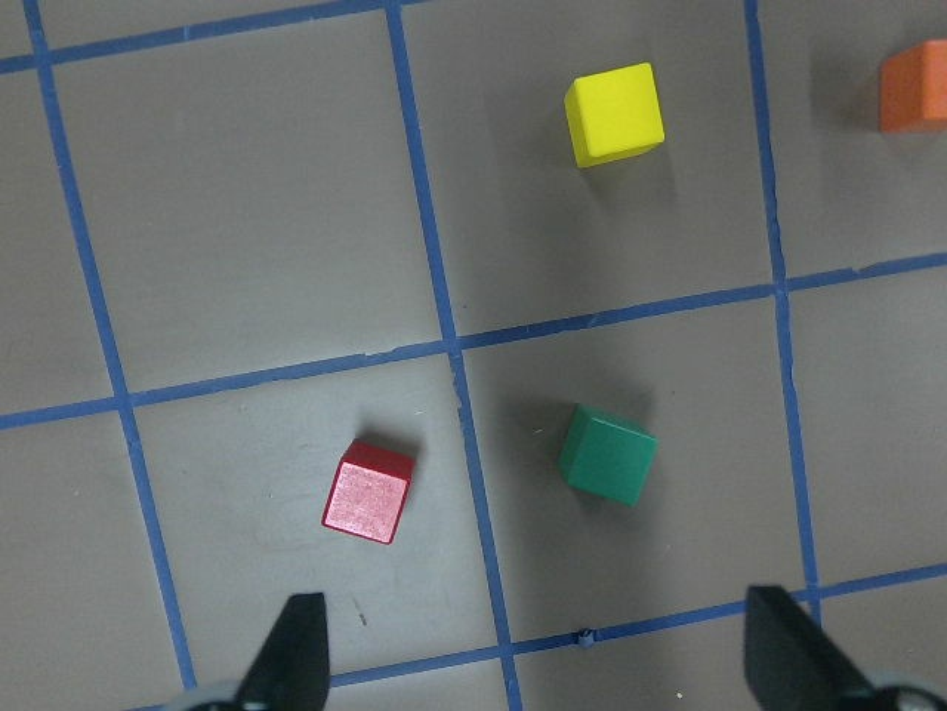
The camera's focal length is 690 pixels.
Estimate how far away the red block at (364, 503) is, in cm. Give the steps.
True span ≈ 6.1 cm
Opposite edges: (355, 535), (382, 449)
Apparent span = √((382 − 355)² + (535 − 449)²) = 90 px
Depth = focal length × true span / apparent span = 690 × 6.1 / 90 = 46.8 cm
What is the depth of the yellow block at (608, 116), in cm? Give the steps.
True span ≈ 5.9 cm
Opposite edges: (568, 125), (659, 105)
Apparent span = √((659 − 568)² + (125 − 105)²) = 93 px
Depth = focal length × true span / apparent span = 690 × 5.9 / 93 = 43.8 cm
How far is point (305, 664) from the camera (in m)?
0.121
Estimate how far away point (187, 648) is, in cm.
51.8
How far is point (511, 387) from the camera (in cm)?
49.9
